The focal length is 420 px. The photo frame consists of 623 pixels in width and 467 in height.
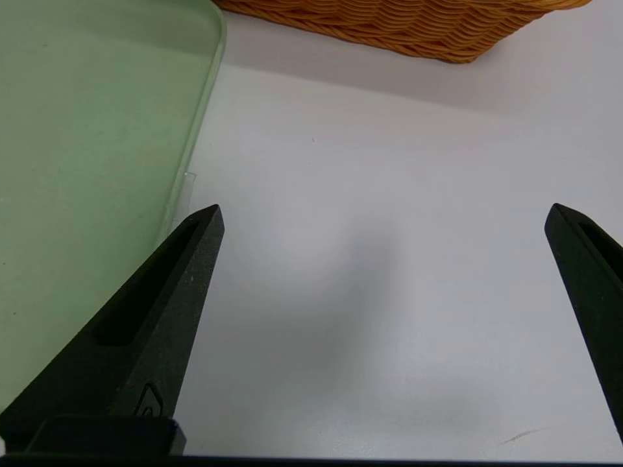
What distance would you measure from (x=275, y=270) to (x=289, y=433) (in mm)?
82

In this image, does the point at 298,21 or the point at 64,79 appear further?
the point at 298,21

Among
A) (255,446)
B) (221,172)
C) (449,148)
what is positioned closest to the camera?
(255,446)

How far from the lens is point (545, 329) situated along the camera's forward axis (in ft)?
0.754

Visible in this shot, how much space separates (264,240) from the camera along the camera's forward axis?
23.7cm

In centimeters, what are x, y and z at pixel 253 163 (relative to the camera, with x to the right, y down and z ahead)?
(-3.4, -4.2, 25.6)

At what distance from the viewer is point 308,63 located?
0.290 meters

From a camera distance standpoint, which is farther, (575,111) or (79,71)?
(575,111)

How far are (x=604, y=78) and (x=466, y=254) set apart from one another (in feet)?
0.675

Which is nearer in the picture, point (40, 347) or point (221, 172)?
point (40, 347)

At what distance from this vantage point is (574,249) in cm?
9.6

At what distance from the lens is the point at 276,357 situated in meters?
0.214

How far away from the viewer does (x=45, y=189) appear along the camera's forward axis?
0.774 ft

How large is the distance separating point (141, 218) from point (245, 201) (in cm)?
5.6

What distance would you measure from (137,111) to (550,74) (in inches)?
11.61

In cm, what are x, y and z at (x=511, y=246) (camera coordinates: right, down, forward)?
(12.3, 0.8, 24.8)

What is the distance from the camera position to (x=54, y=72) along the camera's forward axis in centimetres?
26.5

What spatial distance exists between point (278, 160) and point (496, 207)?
0.139 m

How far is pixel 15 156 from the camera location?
0.794 feet

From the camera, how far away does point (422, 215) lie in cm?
25.1

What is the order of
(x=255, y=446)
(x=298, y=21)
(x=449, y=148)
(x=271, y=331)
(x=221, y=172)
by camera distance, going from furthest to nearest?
(x=298, y=21), (x=449, y=148), (x=221, y=172), (x=271, y=331), (x=255, y=446)

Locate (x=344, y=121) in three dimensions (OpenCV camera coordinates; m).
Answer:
(0.022, -0.073, 0.273)

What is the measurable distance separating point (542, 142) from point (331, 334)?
0.658 ft
